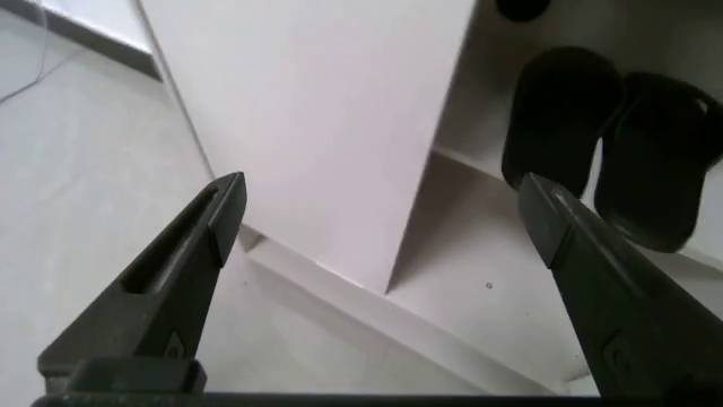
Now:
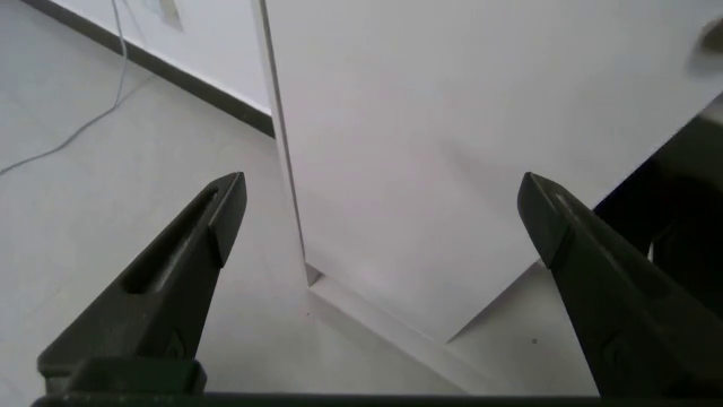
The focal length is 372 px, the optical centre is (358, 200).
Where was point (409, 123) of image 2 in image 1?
out of view
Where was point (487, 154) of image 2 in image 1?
out of view
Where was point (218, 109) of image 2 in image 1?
[152, 78]
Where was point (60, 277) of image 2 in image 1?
out of view
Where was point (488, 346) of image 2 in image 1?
[439, 292]
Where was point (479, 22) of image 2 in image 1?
out of view
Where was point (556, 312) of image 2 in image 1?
[515, 252]
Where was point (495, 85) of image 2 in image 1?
out of view
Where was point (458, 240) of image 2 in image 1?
[357, 116]
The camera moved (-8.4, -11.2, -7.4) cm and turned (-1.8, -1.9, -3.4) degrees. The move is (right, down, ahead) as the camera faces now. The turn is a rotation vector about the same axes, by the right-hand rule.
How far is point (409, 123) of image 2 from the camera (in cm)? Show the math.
Match in image 1: out of view, so can't triangulate
Estimated depth ≈ 28.8 cm
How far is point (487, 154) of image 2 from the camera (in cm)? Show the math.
Match in image 1: out of view, so can't triangulate
Estimated depth ≈ 26.8 cm
